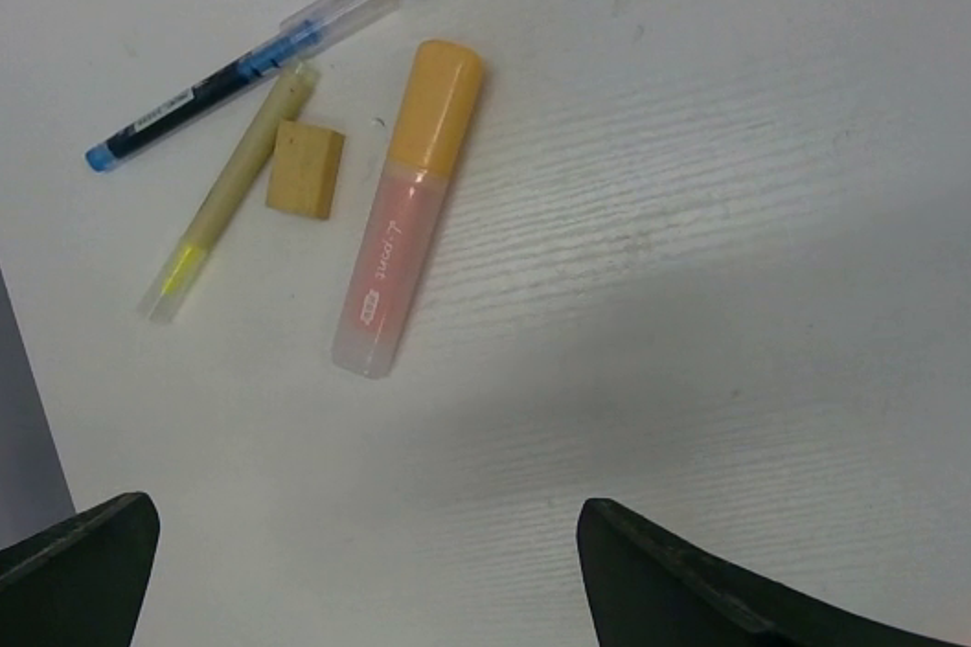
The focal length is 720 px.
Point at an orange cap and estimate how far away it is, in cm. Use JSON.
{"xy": [438, 111], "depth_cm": 24.0}
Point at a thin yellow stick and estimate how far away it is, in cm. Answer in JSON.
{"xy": [225, 201], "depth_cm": 28.0}
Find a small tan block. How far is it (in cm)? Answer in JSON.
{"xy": [306, 170], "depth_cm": 26.3}
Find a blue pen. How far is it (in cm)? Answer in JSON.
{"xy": [208, 90], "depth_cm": 27.3}
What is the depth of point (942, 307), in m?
0.219
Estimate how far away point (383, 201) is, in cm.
25.3
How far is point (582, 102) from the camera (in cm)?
23.9
